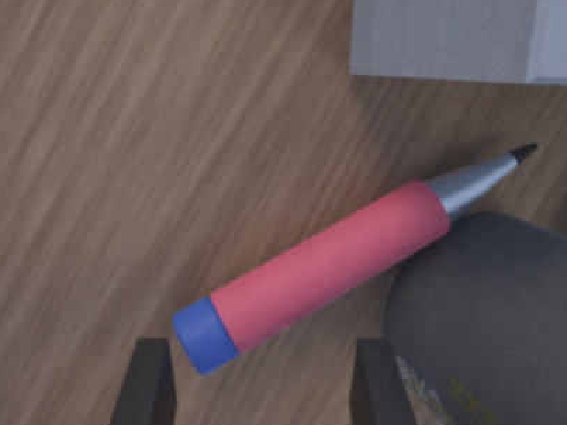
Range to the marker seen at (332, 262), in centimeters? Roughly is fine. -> 13 cm
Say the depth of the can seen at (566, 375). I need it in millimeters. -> 103 mm
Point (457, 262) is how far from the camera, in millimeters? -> 141 mm
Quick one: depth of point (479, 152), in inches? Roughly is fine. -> 6 in
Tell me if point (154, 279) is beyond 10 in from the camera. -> No
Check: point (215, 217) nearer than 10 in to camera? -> Yes
